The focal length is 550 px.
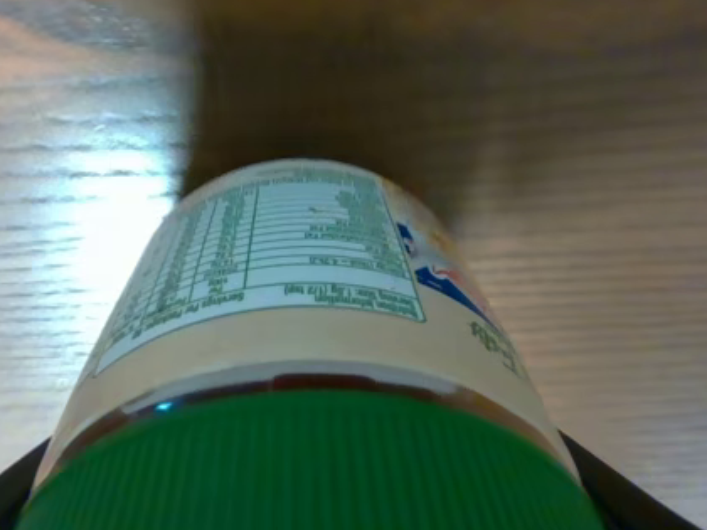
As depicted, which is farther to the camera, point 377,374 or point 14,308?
point 14,308

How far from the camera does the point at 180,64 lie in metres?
0.102

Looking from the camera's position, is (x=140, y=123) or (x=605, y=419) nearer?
(x=140, y=123)

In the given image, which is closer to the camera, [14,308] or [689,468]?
[14,308]

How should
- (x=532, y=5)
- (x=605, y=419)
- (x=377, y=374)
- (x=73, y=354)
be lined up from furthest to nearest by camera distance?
(x=605, y=419)
(x=73, y=354)
(x=532, y=5)
(x=377, y=374)

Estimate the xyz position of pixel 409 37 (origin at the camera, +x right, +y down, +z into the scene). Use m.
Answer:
(0.010, -0.043, 0.105)

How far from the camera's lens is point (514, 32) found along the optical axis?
0.107m

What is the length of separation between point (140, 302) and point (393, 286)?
3.5cm

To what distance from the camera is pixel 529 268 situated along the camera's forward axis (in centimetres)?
13.5

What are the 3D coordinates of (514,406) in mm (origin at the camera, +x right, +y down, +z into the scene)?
(18, 16, 64)

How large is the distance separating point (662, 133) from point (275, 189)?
3.32 inches

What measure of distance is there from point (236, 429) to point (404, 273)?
0.111ft

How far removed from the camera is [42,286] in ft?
0.401

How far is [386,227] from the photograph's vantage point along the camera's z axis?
8.6 cm

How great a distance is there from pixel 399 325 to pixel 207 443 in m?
0.026

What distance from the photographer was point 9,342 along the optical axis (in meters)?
0.129

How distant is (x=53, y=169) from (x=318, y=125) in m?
0.057

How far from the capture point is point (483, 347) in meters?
0.071

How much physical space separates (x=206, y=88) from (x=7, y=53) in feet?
0.124

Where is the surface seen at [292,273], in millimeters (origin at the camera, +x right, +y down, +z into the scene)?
(-8, 1, 70)

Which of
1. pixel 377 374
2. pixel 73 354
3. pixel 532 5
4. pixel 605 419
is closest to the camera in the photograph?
pixel 377 374

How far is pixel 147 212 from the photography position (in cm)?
11.6

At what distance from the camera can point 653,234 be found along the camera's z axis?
134 millimetres
